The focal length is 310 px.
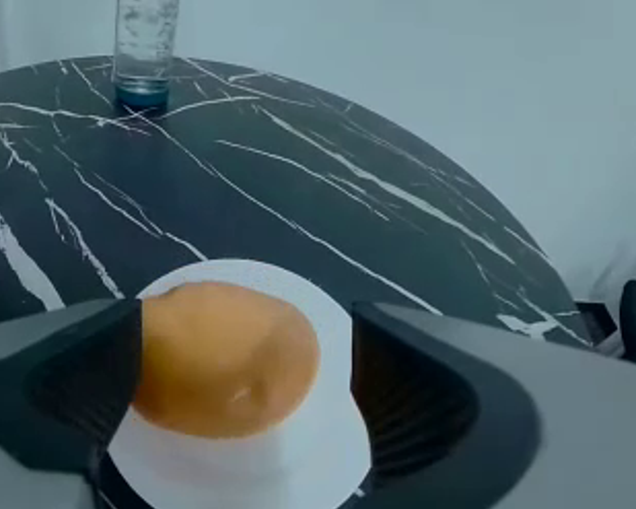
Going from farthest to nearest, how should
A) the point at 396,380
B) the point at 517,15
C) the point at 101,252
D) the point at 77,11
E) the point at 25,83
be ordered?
the point at 517,15, the point at 77,11, the point at 25,83, the point at 101,252, the point at 396,380

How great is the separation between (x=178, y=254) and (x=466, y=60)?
0.74m

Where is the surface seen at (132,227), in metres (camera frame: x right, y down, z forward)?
(-0.134, -0.013, 0.203)

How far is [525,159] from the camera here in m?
0.82

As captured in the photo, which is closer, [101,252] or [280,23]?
[101,252]

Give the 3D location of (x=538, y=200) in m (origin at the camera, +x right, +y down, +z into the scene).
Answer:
(0.711, -0.126, 0.935)

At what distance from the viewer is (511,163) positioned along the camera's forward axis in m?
0.83

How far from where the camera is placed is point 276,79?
493mm

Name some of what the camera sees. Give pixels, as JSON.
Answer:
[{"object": "small white plate", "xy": [254, 503]}]

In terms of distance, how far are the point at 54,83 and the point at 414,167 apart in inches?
19.93

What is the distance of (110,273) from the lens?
0.580 feet

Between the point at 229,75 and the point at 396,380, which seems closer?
the point at 396,380

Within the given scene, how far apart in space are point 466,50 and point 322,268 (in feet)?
2.17

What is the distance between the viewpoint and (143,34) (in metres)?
0.24

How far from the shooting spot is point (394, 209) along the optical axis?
1.109ft

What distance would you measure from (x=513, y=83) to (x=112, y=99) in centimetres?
86.7

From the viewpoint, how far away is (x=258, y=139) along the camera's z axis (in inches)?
13.28

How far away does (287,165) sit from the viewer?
323 millimetres
